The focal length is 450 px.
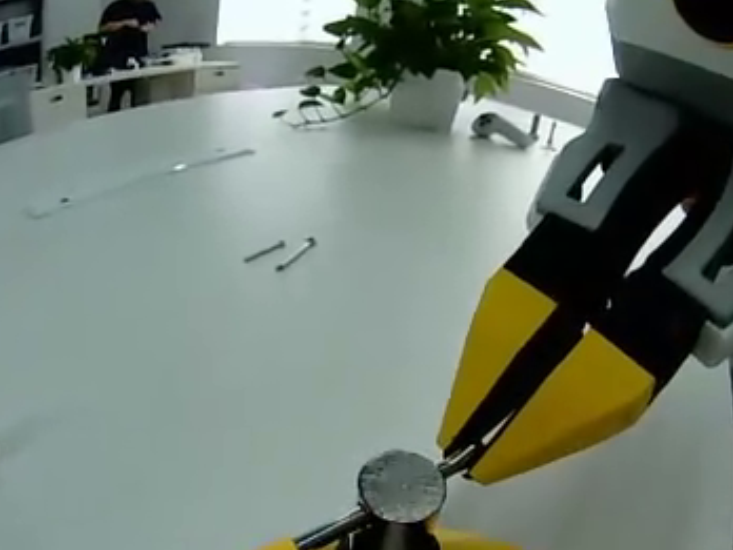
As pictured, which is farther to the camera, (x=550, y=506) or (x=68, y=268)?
(x=68, y=268)

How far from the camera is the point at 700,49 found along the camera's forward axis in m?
0.082

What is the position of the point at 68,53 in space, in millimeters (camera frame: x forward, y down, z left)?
(2247, -1581, 1987)

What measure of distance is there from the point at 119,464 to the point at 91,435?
2.3 centimetres

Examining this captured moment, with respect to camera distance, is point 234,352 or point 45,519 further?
point 234,352

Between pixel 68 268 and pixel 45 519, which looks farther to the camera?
pixel 68 268

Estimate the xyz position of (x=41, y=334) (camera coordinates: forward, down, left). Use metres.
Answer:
(0.208, 0.026, 0.190)

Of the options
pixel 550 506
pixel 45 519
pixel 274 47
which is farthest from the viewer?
pixel 274 47

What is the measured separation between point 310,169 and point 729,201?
0.458 m

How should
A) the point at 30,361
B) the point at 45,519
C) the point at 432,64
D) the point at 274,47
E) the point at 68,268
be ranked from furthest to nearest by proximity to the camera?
the point at 274,47 > the point at 432,64 > the point at 68,268 > the point at 30,361 > the point at 45,519

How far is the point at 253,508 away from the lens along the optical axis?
14.1cm

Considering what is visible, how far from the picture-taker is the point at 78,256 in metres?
0.288

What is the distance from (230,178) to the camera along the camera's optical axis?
0.459 m

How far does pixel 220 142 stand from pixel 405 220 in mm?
350

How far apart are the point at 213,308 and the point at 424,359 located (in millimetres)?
123

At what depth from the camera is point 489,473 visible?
9.3 centimetres

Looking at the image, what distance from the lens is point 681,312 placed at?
0.085m

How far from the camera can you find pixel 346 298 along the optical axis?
0.894ft

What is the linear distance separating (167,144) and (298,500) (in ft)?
1.918

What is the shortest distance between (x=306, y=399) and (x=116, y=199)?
326 mm

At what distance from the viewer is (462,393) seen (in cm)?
10.5

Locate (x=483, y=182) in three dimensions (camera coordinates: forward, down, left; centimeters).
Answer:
(55.5, -12.2, -14.9)

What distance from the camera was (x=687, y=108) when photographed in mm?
104
